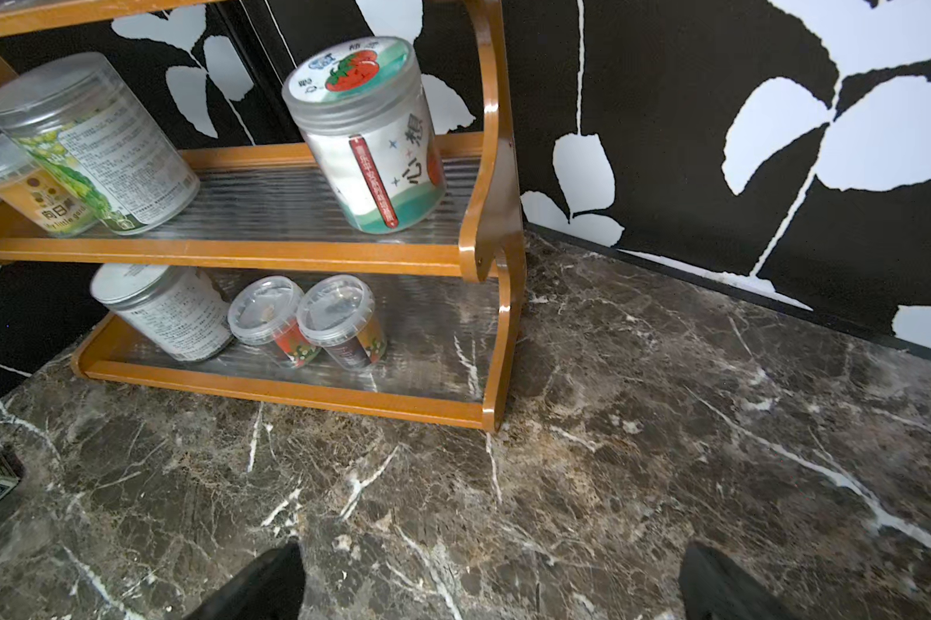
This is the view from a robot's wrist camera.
the jar at <353, 93> physical width (metres): 0.078
the jar at <353, 93> compared to the can at <170, 303>, nearer: jar
